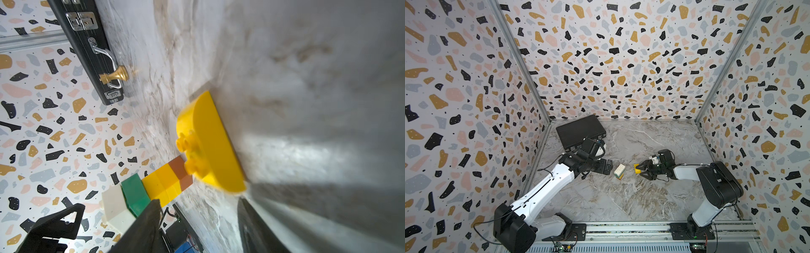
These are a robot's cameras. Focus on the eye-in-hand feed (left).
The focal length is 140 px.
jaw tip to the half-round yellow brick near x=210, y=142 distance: 43 millimetres.
